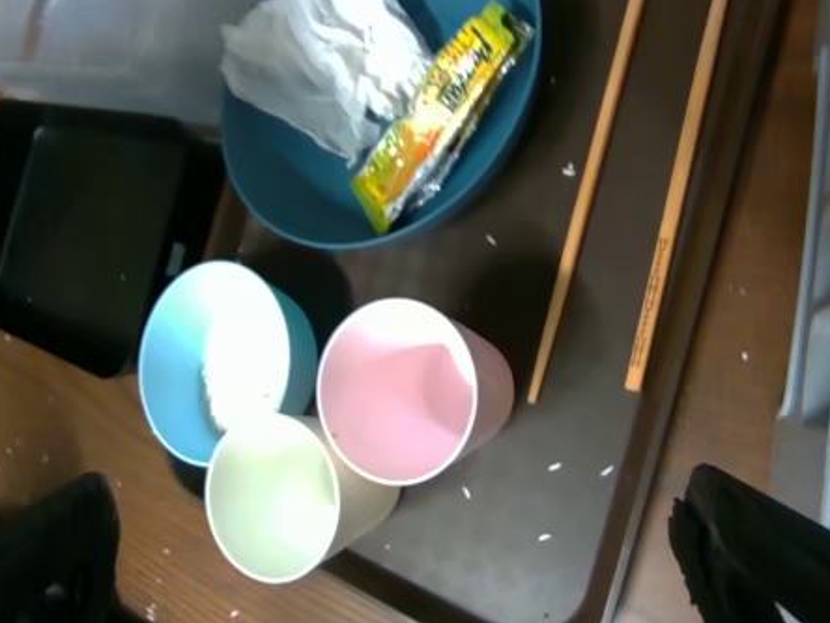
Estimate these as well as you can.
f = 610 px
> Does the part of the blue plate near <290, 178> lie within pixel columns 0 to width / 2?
yes
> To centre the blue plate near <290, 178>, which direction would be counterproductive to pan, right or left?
right
